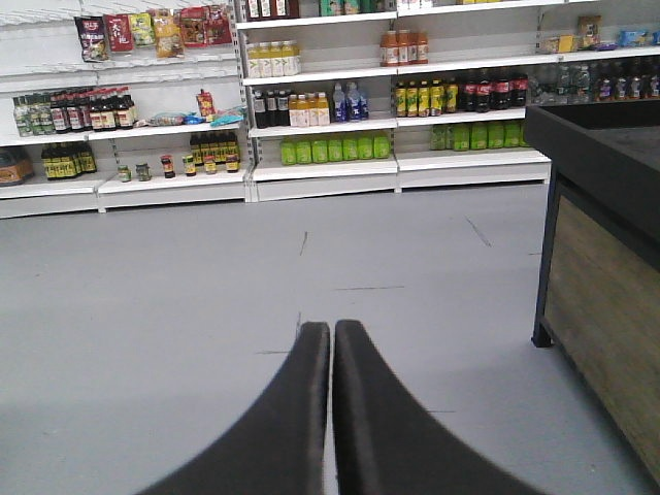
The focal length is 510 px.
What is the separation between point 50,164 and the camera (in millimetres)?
3267

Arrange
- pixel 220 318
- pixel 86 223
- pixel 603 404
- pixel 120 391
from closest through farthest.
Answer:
1. pixel 603 404
2. pixel 120 391
3. pixel 220 318
4. pixel 86 223

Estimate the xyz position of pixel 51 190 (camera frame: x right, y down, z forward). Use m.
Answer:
(-1.695, -0.255, 3.154)

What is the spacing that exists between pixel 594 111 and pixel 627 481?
0.929 meters

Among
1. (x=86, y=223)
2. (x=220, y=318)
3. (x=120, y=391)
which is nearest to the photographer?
(x=120, y=391)

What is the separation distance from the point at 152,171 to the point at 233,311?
1772 mm

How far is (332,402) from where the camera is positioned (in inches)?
4.47

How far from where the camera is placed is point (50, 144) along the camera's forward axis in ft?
10.871

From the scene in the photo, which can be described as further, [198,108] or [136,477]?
[198,108]

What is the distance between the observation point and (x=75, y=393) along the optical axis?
1.575 metres

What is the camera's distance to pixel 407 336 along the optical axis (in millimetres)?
1725

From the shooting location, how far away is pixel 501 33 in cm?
316.0

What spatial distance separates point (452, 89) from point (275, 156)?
1.212 meters

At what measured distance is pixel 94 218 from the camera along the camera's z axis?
3.069m

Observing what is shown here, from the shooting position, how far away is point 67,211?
3185mm

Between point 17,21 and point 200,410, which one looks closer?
point 200,410

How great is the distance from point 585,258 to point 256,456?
137.8 cm

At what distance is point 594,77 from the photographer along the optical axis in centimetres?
302.7

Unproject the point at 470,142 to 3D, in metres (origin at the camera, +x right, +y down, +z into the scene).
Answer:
(0.905, -0.565, 3.241)

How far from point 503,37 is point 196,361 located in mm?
2675

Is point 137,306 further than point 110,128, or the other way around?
point 110,128

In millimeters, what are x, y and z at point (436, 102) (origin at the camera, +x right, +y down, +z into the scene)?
(645, -768, 3034)

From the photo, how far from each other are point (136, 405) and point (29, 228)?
6.408 ft
